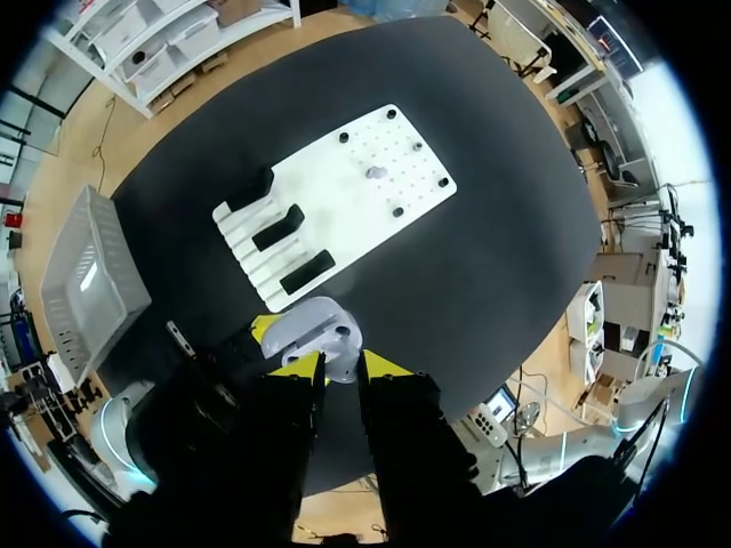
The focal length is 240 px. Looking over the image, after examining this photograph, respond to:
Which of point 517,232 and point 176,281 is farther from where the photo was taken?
point 517,232

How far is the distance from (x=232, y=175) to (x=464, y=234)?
0.328m

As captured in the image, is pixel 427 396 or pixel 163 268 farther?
pixel 163 268

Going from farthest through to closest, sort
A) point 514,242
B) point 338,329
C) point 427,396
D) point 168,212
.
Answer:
1. point 514,242
2. point 168,212
3. point 338,329
4. point 427,396

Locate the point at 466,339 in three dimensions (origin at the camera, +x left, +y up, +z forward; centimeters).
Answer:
(-17.0, -10.8, 31.6)

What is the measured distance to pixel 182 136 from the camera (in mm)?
271

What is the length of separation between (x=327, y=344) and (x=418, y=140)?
11.74 inches

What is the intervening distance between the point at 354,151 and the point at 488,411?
608 millimetres

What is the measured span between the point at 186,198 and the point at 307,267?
0.210 meters

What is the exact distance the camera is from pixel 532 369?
43.25 inches

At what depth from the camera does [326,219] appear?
0.288 meters

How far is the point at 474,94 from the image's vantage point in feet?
1.004

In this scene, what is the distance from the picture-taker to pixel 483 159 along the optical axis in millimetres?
309

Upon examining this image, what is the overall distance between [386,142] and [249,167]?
18.6cm

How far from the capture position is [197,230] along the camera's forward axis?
0.279m

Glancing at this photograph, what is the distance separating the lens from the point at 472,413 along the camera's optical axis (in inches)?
18.11

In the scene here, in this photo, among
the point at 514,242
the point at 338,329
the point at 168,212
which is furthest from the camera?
the point at 514,242

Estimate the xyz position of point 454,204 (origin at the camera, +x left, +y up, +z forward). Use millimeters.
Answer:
(-143, 85, 307)

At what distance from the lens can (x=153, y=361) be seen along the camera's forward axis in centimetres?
27.4

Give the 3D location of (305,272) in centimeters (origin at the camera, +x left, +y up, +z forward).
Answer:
(5.0, -0.6, 26.5)

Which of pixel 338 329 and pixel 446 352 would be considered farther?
pixel 446 352

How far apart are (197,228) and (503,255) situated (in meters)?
0.445

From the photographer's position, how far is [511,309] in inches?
12.66
